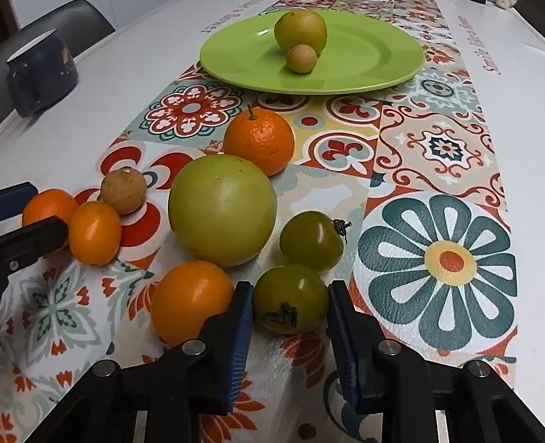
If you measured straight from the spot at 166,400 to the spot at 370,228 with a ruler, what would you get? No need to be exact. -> 126 millimetres
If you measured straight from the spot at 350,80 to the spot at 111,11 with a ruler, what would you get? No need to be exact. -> 1134 millimetres
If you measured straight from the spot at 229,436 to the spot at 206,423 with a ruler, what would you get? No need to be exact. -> 11 millimetres
